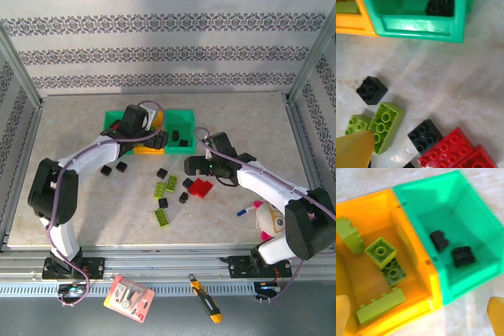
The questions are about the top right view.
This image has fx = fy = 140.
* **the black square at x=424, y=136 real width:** 4 centimeters
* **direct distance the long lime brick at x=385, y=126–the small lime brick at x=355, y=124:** 5 centimeters
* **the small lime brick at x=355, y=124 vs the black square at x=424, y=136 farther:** the small lime brick
